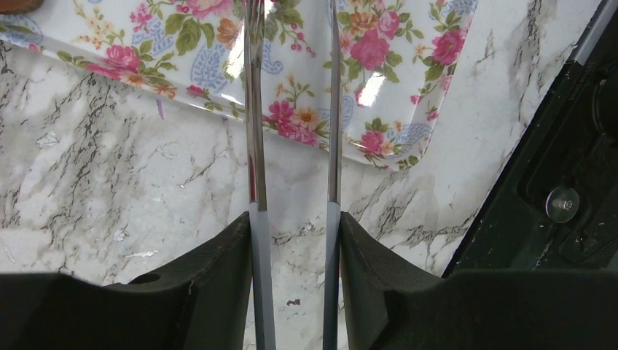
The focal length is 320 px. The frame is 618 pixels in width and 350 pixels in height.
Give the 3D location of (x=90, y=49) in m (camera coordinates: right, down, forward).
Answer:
(-0.127, -0.074, 0.179)

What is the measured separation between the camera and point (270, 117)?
0.198 meters

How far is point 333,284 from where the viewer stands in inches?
4.95

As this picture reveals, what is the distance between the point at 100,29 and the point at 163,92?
0.053 m

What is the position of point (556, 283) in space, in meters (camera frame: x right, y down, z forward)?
(0.027, 0.011, 0.034)

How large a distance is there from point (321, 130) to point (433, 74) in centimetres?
8.6

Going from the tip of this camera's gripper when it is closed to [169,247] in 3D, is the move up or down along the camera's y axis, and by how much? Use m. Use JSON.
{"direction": "down", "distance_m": 0.025}

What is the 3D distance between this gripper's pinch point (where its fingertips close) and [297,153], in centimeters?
7.1

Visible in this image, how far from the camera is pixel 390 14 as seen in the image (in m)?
0.208

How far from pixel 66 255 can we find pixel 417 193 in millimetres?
233

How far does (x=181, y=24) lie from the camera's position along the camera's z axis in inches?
7.31

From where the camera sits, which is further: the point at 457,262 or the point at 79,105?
the point at 457,262

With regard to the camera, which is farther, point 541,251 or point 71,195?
point 541,251

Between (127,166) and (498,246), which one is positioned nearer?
(127,166)

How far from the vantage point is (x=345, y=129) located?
21.1 centimetres

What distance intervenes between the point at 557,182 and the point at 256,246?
244mm

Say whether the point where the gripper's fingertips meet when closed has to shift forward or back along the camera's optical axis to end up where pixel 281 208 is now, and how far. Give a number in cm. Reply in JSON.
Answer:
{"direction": "forward", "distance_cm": 6.3}

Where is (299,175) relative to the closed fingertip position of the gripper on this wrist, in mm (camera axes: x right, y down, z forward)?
(-1, -21, 63)

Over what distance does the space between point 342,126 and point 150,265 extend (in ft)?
0.505

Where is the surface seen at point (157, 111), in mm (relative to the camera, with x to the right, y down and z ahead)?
(-95, -41, 192)

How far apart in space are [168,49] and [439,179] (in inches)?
7.86

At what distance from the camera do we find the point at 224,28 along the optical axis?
190mm

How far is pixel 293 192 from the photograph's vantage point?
0.212 meters

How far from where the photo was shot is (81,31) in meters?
0.177

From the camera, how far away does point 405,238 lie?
23.1 cm
